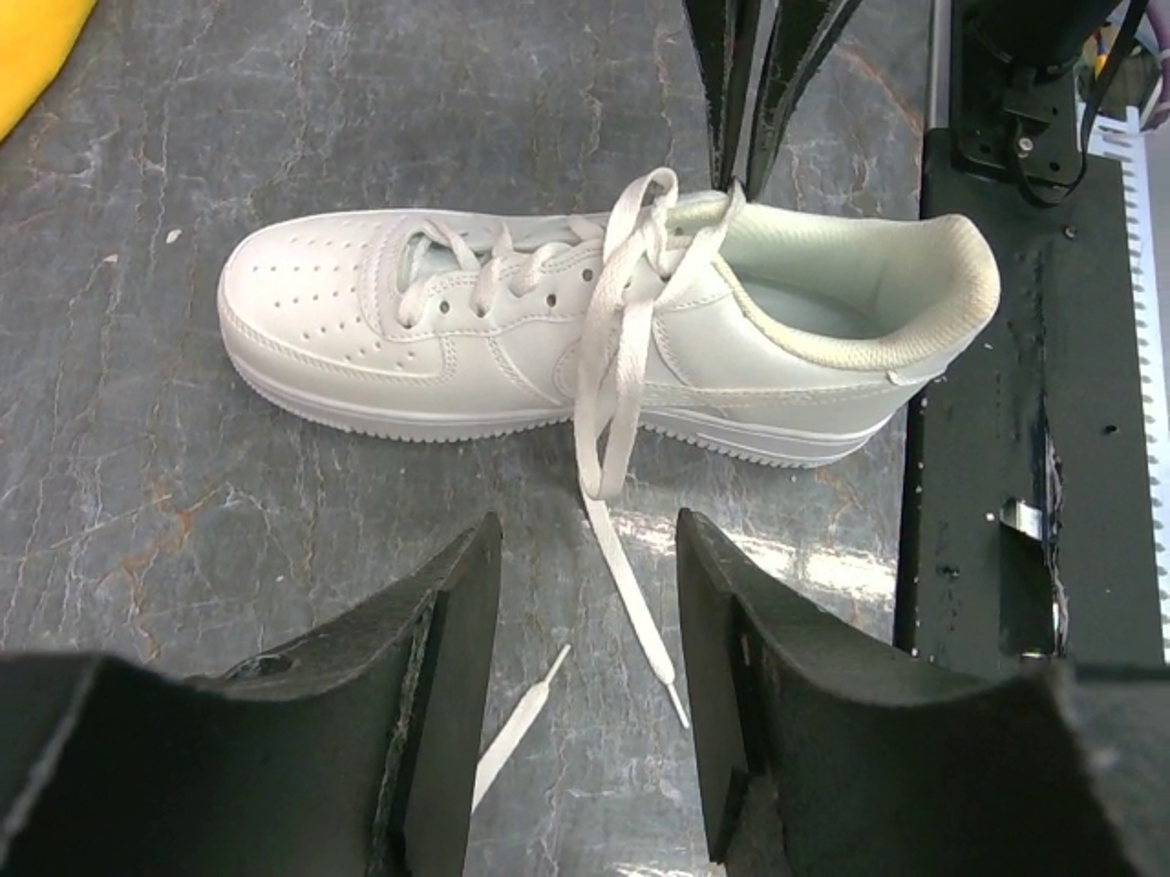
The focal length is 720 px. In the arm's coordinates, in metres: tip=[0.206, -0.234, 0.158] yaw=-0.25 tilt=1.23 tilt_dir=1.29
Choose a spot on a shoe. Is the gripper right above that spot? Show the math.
Shoe: at (757, 333)
Going straight down, the gripper lands at: (565, 614)
Gap right in the picture ≈ 0.058 m
Gap up in the picture ≈ 0.078 m
Picture right, in the arm's axes = (cos(yaw), sin(yaw)) = (cos(-0.25), sin(-0.25)) = (0.969, -0.247)
Picture up, in the arm's axes = (-sin(yaw), cos(yaw)) = (0.247, 0.969)
Move = gap right · picture right + gap up · picture up = 0.058 · (0.969, -0.247) + 0.078 · (0.247, 0.969) = (0.075, 0.061) m
New position = tip + move = (0.206, -0.234) + (0.075, 0.061) = (0.281, -0.173) m
Distance to move = √(0.075² + 0.061²) = 0.097 m
Lined up (within 0.02 m)? 0.097 ≥ 0.02, so no
